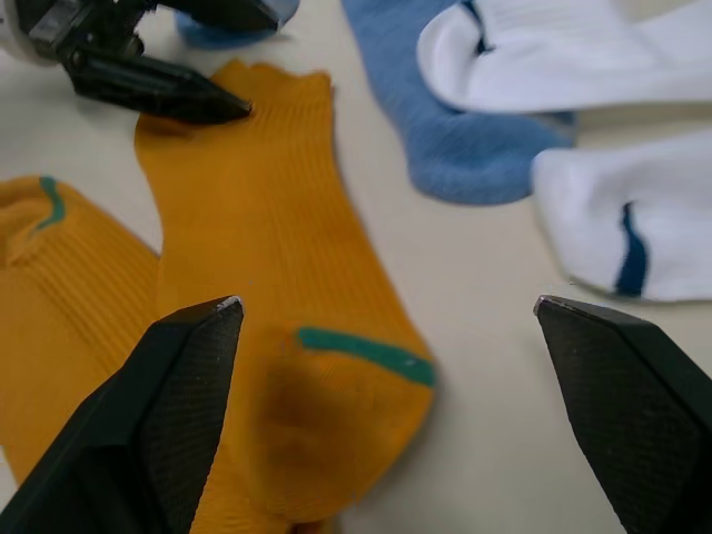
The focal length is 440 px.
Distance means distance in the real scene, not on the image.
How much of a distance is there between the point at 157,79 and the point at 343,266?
0.400 feet

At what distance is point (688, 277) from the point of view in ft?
0.431

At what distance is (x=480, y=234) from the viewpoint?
15.7 centimetres

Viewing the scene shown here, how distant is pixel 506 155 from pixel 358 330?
0.302ft

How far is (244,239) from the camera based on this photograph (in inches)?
6.45

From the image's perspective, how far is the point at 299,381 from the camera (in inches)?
4.83

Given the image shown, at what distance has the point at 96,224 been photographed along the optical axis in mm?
176

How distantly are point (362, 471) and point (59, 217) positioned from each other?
0.530 ft

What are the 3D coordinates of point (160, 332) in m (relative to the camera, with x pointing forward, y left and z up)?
(0.073, 0.033, -0.011)

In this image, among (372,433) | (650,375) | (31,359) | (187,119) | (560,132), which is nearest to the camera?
(650,375)

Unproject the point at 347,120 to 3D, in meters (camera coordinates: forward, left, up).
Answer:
(0.200, 0.004, 0.066)

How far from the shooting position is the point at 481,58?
0.191 m

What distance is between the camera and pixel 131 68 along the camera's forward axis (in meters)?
0.188

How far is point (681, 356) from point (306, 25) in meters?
0.249

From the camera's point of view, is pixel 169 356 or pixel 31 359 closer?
pixel 169 356

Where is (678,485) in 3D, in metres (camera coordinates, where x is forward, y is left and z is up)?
(0.060, -0.045, -0.030)

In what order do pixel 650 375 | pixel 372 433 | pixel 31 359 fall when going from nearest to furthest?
pixel 650 375 → pixel 372 433 → pixel 31 359

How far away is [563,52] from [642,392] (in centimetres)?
17.0

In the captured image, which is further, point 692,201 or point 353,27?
point 353,27

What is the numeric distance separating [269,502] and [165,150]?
0.536 ft

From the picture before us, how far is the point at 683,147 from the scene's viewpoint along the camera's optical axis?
6.12 inches

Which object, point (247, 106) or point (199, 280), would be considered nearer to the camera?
point (199, 280)

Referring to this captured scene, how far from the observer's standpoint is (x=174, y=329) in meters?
0.073
